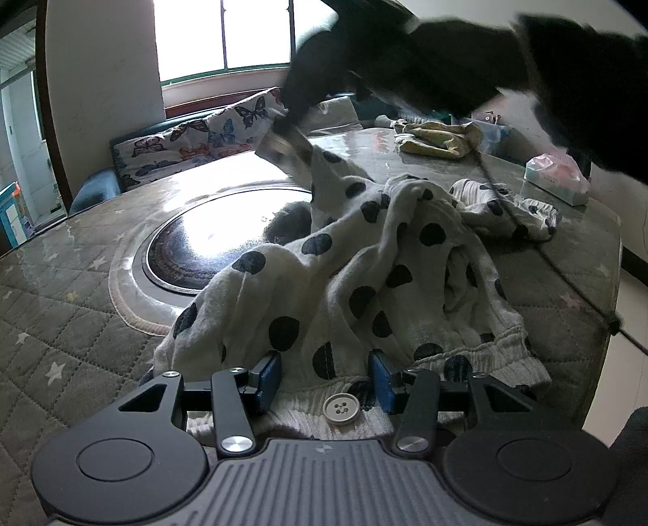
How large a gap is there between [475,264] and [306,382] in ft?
0.42

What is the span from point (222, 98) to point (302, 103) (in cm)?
210.9

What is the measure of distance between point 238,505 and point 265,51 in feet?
10.40

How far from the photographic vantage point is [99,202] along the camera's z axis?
935 millimetres

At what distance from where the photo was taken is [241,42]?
201.9 cm

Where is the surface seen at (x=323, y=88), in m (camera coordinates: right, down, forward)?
(-0.001, -0.162, 0.210)

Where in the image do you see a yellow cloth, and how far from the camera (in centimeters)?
(438, 139), 55.1 centimeters

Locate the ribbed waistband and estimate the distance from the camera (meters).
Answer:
(486, 360), 0.137 meters

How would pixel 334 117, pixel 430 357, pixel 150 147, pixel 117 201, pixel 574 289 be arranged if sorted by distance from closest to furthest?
pixel 430 357, pixel 574 289, pixel 117 201, pixel 150 147, pixel 334 117

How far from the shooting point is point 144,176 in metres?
1.37

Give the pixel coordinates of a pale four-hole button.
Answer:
(342,409)

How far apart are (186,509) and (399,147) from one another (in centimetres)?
62.2

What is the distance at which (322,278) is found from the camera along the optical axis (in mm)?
160

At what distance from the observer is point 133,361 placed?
167 millimetres

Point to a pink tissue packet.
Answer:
[555, 178]

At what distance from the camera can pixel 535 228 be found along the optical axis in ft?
0.83

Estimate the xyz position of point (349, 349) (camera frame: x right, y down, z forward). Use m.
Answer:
(0.012, 0.031, 0.143)

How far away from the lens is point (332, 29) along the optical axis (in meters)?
0.17

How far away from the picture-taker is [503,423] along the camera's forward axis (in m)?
0.06

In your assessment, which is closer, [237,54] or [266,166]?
[266,166]

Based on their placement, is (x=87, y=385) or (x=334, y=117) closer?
(x=87, y=385)

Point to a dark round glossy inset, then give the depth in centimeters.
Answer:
(210, 238), 29.5 centimeters

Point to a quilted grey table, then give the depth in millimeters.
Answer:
(80, 323), 195 millimeters
